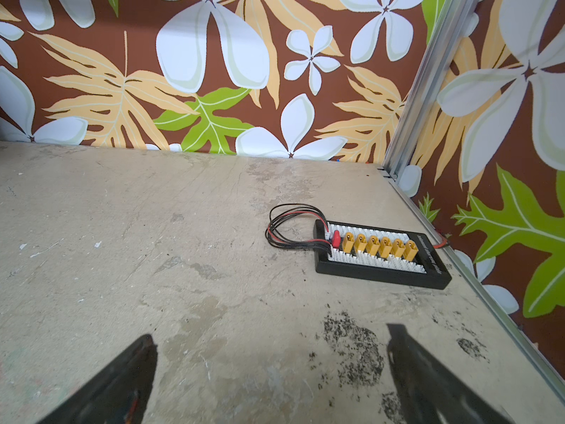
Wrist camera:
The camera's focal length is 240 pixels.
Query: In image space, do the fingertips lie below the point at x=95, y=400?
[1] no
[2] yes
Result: [1] no
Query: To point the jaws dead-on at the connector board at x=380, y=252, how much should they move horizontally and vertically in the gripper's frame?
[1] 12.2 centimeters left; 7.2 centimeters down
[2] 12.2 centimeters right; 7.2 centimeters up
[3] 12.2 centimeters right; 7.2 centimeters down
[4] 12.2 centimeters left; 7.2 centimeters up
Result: [3] 12.2 centimeters right; 7.2 centimeters down
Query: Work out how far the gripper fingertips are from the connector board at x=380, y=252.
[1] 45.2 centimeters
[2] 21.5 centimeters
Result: [2] 21.5 centimeters
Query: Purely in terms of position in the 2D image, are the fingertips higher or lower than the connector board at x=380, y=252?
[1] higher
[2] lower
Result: [2] lower
